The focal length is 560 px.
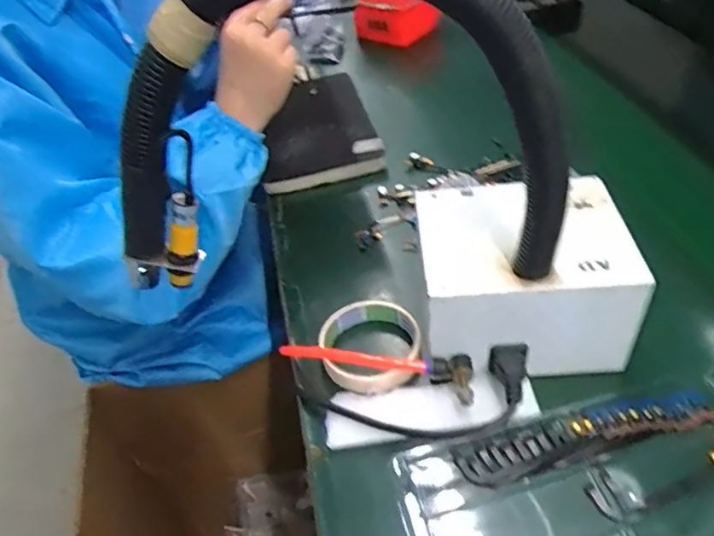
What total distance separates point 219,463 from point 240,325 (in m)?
0.304

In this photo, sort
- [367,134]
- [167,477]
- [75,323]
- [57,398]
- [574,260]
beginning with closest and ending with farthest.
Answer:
[574,260], [75,323], [367,134], [167,477], [57,398]

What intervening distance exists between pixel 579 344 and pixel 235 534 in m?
0.668

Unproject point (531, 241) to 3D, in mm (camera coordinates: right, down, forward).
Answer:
(118, -18, 382)

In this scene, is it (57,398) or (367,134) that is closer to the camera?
(367,134)

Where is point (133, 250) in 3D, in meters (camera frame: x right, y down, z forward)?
(-0.150, -0.012, 0.377)

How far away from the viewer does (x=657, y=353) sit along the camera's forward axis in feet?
1.488

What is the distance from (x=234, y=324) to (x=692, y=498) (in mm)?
544

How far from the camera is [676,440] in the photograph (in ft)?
1.334

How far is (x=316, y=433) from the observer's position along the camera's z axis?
442 mm

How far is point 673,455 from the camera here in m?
0.399

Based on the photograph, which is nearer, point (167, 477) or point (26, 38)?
point (26, 38)

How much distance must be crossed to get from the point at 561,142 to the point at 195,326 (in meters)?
0.525

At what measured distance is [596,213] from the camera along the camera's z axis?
1.452 feet

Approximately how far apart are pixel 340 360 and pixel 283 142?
374mm

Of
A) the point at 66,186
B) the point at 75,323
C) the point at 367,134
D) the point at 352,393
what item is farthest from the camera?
the point at 367,134

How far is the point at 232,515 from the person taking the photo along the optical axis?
3.079 feet

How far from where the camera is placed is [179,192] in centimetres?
36.8

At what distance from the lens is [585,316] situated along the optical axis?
16.07 inches

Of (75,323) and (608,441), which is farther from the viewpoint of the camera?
(75,323)

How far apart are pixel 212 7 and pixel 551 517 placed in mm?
375

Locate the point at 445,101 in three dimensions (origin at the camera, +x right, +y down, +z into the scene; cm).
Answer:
(16.2, -30.4, 102.9)

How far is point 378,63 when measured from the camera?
0.964 meters
